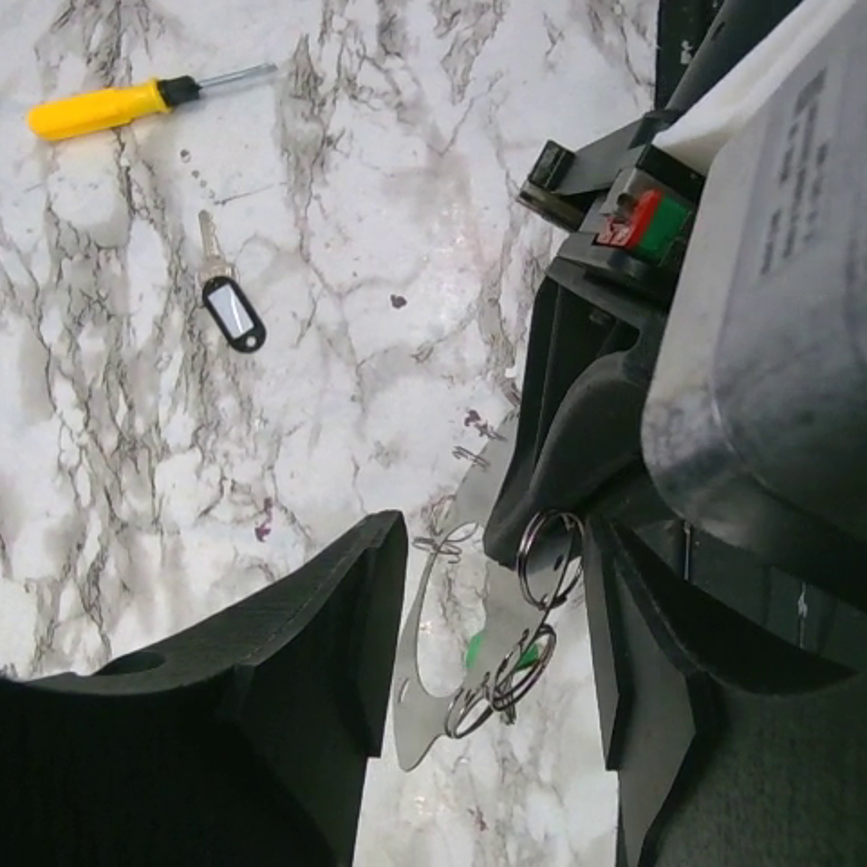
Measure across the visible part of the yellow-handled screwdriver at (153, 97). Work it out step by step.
Actual span ≈ 14.3 cm
Edge pixels: (30, 126), (275, 69)
Apparent span = √((275 − 30)² + (126 − 69)²) = 252 px
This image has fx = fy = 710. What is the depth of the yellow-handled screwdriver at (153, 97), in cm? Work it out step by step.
Distance from the camera = focal length × actual span / apparent span = 710 × 14.3 / 252 = 40.3 cm
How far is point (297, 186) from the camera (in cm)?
41.0
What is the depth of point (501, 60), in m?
0.409
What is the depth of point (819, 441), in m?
0.041
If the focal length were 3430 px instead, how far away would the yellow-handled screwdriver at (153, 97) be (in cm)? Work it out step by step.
Distance from the camera = focal length × actual span / apparent span = 3430 × 14.3 / 252 = 194.6 cm
